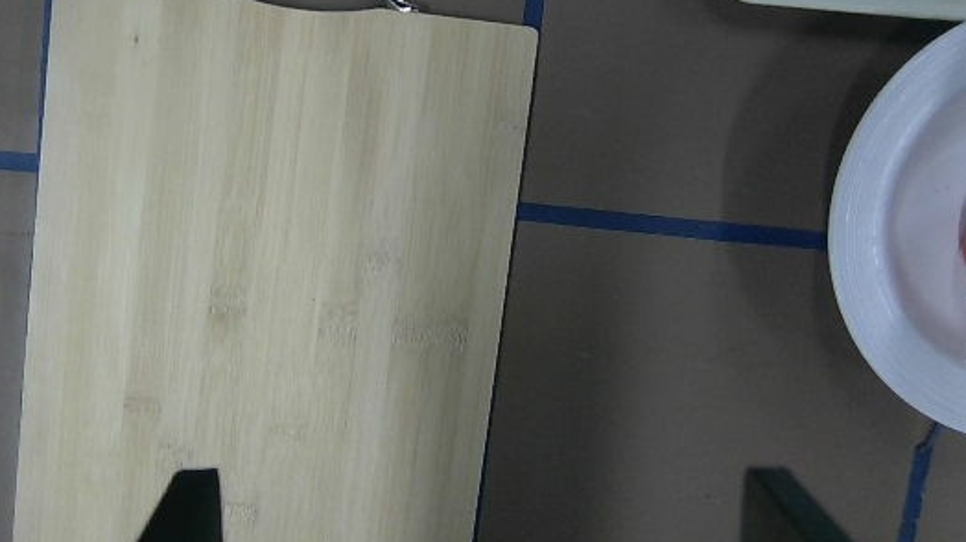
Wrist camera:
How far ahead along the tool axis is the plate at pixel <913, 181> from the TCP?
About 275 millimetres, forward only.

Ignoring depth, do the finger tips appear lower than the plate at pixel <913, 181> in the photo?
Yes.

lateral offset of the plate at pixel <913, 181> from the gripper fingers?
238 millimetres to the right to line up with the plate at pixel <913, 181>.

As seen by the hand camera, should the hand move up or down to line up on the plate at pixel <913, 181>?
Should be up.

